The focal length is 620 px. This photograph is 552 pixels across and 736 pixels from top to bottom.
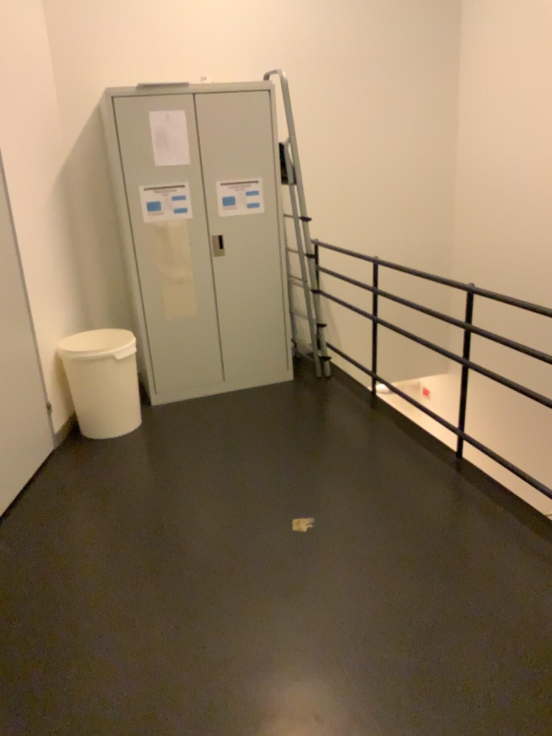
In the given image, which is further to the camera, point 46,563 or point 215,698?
point 46,563

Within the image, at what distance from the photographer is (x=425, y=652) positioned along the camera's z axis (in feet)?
6.37

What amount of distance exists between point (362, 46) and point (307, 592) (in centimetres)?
373

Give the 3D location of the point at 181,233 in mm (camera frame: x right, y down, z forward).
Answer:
(-574, -779, 3779)

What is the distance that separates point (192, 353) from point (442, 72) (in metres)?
2.80

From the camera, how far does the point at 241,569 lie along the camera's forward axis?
2.39 m

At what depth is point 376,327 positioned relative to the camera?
3.84 m

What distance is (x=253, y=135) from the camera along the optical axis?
3770 millimetres

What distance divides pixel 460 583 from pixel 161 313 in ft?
7.91

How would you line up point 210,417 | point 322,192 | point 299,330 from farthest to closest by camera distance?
point 322,192
point 299,330
point 210,417

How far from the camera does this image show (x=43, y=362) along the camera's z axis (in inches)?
133

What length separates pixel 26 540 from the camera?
2.66 metres

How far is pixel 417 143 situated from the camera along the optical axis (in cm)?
467

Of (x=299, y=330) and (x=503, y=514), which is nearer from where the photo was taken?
(x=503, y=514)

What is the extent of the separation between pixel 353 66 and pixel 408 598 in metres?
3.64

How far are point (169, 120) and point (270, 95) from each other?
2.10 ft

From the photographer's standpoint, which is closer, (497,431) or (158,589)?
(158,589)

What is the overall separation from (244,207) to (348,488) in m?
1.92

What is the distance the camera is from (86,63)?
3795 millimetres

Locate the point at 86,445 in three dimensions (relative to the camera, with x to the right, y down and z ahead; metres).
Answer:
(-1.09, 0.50, 3.56)

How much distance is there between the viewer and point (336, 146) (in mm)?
4477

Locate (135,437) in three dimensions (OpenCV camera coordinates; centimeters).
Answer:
(-82, 45, 363)

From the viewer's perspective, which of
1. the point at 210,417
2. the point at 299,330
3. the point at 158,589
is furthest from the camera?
the point at 299,330
